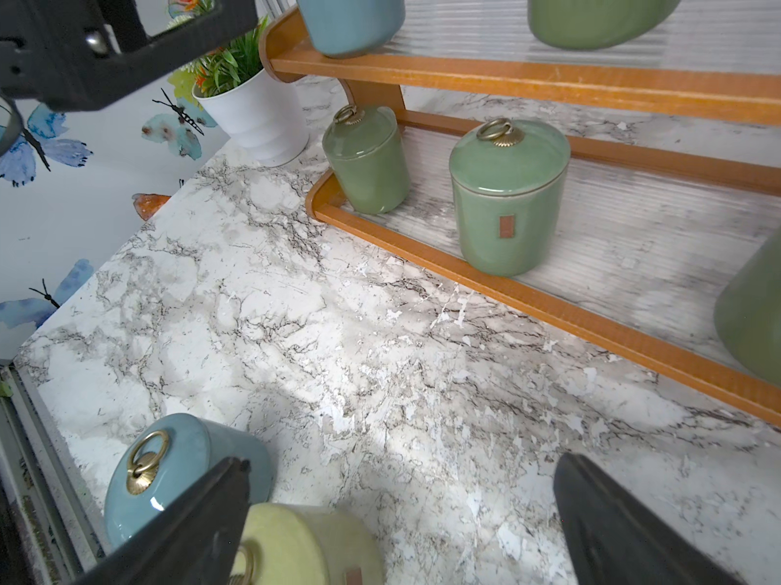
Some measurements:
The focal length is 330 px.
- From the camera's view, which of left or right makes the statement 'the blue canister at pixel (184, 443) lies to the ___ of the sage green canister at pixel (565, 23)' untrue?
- right
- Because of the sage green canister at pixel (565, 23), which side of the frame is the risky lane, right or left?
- right
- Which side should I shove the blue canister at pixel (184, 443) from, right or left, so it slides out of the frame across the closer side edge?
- right
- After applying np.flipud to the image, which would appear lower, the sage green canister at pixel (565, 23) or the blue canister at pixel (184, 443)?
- the sage green canister
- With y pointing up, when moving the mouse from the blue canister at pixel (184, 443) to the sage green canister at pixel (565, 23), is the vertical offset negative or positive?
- positive
